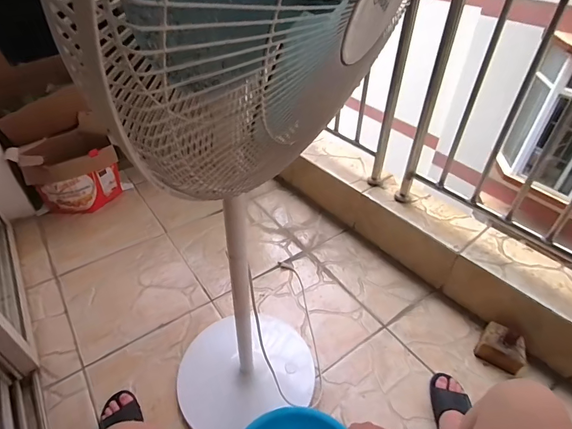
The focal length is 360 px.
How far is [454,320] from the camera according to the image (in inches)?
50.37

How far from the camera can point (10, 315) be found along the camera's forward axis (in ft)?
4.099

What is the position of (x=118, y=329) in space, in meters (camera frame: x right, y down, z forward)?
(-0.590, 0.406, 1.250)

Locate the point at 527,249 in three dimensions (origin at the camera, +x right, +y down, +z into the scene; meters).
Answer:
(0.890, 0.128, 1.313)

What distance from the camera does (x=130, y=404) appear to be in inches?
40.53

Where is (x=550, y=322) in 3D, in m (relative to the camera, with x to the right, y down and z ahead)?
(0.825, 0.335, 1.109)

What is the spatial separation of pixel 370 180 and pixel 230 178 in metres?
1.286

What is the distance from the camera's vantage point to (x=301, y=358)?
110.3 cm

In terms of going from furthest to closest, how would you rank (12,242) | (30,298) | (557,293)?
(12,242) → (30,298) → (557,293)

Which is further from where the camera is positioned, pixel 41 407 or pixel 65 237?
pixel 65 237

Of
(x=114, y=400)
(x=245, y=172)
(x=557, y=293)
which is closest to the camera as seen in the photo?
(x=245, y=172)

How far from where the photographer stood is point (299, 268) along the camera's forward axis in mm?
1465

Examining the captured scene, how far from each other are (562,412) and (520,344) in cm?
70.5

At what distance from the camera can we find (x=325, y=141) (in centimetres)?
185.3

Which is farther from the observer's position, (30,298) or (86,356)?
(30,298)

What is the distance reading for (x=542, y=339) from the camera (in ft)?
3.822

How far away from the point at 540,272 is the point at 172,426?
4.111 ft

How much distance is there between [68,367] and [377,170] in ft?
4.433

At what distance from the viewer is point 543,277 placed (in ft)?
3.866

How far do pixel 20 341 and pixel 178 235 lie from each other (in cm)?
68.0

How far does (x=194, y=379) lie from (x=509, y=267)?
3.539 ft

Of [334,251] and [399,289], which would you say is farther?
[334,251]

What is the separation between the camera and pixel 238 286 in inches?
30.12
